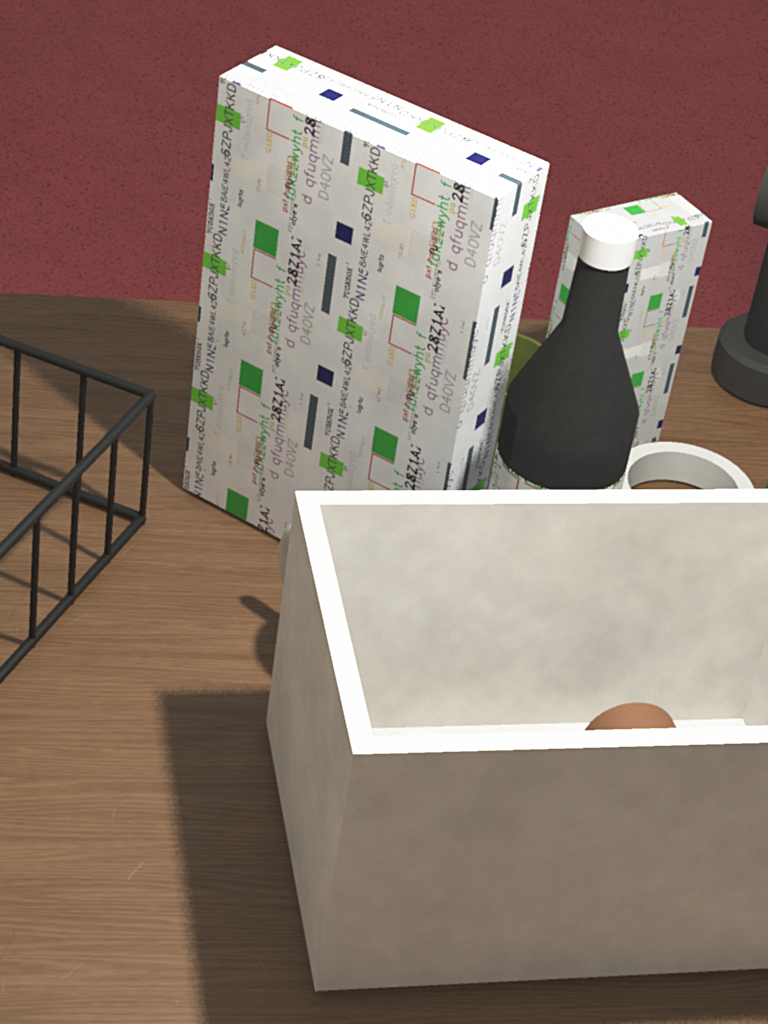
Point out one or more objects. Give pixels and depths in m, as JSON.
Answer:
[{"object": "box", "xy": [351, 293], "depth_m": 1.331}]

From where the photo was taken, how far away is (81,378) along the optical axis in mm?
1415

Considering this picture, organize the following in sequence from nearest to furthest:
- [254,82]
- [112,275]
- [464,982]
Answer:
[464,982] < [254,82] < [112,275]

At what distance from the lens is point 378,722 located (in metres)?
1.329

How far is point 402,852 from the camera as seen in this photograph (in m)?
1.121

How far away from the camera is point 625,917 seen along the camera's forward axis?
3.873 ft

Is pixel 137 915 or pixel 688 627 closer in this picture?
pixel 137 915

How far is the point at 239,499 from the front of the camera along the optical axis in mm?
1467

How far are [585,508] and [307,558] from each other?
165 mm

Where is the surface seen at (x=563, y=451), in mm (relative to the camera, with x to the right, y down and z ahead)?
(100, -34, 1271)

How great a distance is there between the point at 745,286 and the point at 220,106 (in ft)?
6.567

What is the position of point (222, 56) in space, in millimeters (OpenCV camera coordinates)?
(-253, -713, 3578)

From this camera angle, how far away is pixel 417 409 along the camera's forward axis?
4.409 feet

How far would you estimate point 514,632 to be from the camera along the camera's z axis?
1.302 meters

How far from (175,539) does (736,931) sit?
454mm

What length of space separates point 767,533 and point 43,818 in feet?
1.421

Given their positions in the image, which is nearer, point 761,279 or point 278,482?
point 278,482

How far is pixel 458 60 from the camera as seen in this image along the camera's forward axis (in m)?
3.669
